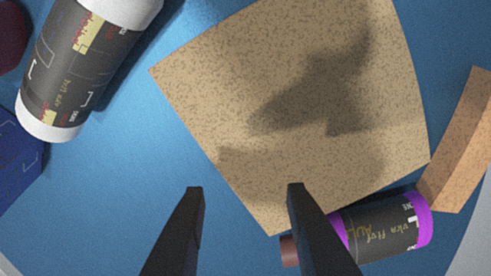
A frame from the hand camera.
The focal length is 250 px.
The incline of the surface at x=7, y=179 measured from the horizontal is 90°.
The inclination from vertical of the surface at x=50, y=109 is 64°.
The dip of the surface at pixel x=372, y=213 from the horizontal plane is 89°.
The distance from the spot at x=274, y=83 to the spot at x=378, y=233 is 6 inches.
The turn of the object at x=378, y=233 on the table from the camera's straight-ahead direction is 75°.
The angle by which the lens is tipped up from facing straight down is 27°.
